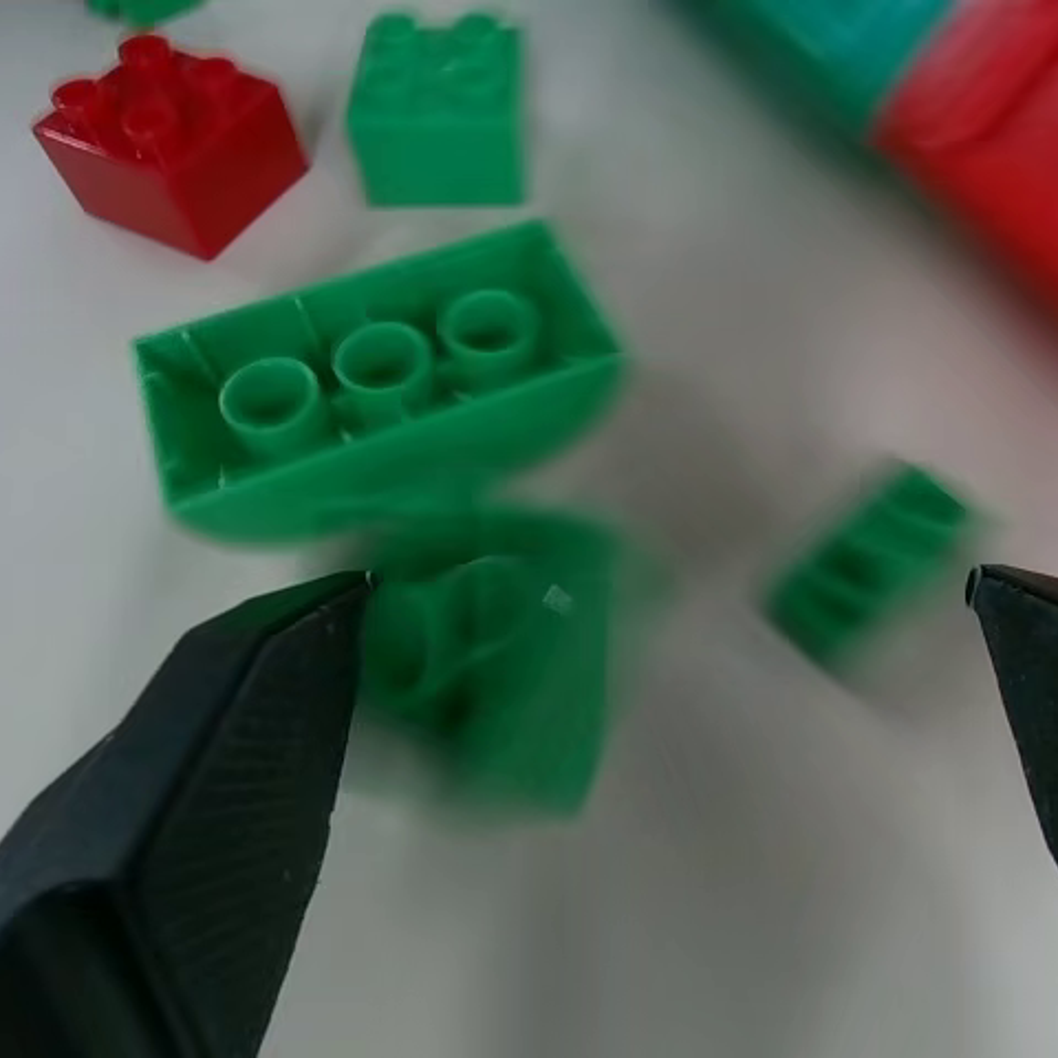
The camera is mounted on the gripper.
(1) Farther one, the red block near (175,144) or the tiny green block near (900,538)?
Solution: the red block
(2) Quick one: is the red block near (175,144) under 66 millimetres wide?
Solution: yes
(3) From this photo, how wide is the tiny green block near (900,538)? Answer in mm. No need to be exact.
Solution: about 14 millimetres
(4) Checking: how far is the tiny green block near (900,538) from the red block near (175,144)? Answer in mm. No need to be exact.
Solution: about 134 millimetres
